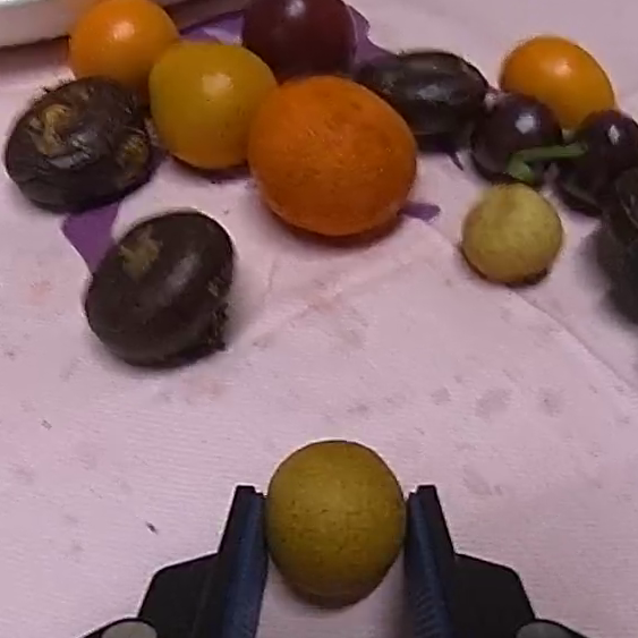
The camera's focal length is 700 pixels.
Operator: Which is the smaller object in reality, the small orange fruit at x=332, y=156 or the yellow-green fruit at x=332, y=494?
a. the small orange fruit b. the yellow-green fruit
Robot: b
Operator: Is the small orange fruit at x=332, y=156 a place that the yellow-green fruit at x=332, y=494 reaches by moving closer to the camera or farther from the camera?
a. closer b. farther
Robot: b
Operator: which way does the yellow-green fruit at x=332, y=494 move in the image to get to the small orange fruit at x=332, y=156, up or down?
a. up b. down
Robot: a
